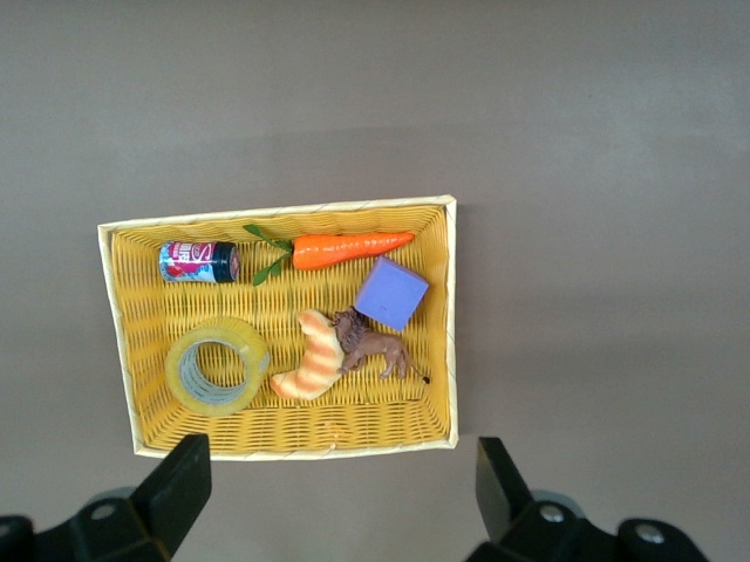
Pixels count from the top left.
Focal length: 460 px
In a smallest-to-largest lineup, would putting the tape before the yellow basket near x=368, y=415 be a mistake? no
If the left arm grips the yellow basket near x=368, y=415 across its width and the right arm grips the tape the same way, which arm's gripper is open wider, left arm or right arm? left arm
